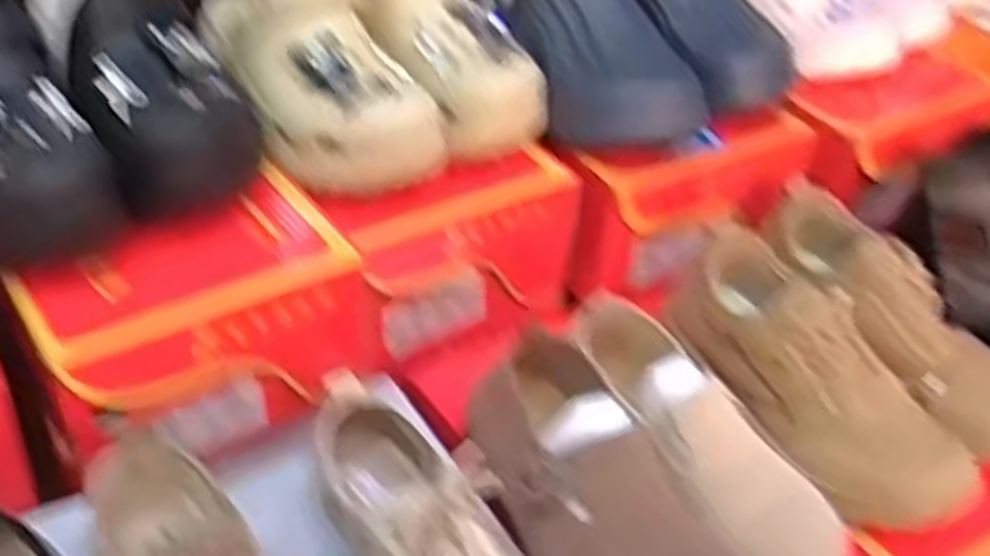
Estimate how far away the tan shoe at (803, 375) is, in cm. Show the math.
Opposite edges: (700, 251), (943, 519)
Actual size parallel to the image plane ≈ 23.1 cm
Apparent size = √((943 - 700)² + (519 - 251)²) = 362 px
Focal length ≈ 990 px
Depth = focal length × actual size / apparent size = 990 × 23.1 / 362 = 63.2 cm
